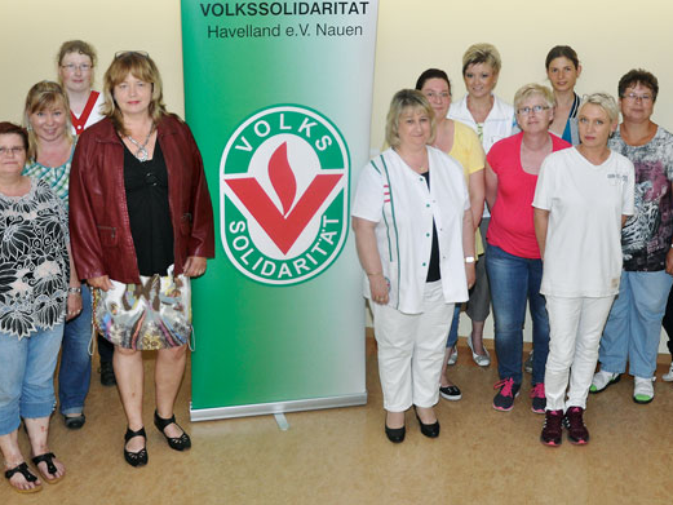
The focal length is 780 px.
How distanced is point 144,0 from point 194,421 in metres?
2.55

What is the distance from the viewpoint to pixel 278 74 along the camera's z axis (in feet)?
10.7

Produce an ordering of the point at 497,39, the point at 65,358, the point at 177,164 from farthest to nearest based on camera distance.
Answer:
the point at 497,39 > the point at 65,358 > the point at 177,164

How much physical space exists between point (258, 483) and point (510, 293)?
145cm

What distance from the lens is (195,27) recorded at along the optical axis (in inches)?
123

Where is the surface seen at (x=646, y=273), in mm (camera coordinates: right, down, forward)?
(1482, 99, 3787)

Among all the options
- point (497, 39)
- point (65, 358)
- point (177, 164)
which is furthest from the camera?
point (497, 39)

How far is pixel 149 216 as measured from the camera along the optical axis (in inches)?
117

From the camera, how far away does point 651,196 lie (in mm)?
3609

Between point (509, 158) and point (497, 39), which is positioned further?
point (497, 39)

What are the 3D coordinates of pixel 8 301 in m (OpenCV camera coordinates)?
(-1.18, 0.18, 2.76)

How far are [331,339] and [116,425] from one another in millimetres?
1085

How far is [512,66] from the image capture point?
14.3ft

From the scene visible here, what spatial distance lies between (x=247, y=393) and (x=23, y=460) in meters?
1.02

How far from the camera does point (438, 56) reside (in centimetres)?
443

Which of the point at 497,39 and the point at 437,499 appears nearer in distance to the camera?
the point at 437,499

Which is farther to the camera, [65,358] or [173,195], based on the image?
[65,358]

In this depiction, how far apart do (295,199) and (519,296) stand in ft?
3.83

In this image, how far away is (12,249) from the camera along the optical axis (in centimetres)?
272

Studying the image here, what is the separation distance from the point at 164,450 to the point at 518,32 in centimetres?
286

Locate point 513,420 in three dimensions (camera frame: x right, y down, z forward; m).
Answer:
(0.84, 0.80, 3.74)

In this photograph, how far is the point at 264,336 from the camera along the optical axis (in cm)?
358

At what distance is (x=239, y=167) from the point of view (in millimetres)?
3323
